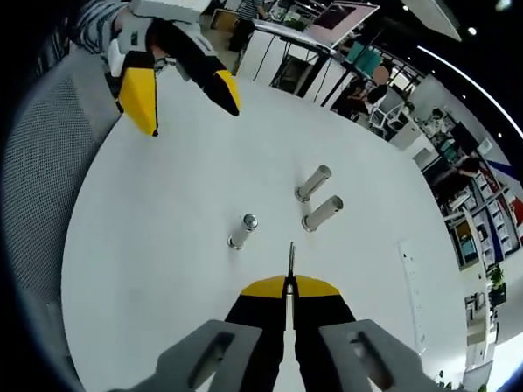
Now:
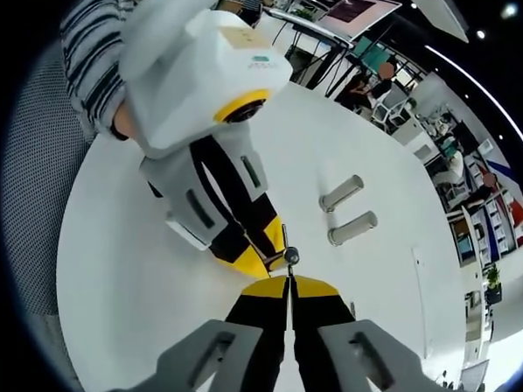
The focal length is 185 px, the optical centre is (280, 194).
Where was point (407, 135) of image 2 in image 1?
[405, 139]
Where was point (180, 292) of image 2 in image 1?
[166, 260]
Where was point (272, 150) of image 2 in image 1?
[253, 149]
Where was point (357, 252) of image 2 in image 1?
[332, 239]
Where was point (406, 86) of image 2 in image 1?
[404, 90]
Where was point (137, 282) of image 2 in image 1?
[132, 250]
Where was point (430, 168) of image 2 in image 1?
[429, 171]
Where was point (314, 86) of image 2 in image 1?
[304, 93]
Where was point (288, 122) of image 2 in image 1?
[270, 126]
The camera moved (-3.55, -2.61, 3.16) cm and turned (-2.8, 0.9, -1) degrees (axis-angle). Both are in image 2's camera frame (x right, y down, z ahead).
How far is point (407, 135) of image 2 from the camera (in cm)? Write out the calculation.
Same point in image 1: (405, 139)
Lens distortion: too large to triangulate
Depth ≈ 261.7 cm
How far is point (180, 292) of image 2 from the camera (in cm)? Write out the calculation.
Same point in image 1: (166, 260)
Lens distortion: too large to triangulate
Depth ≈ 12.5 cm
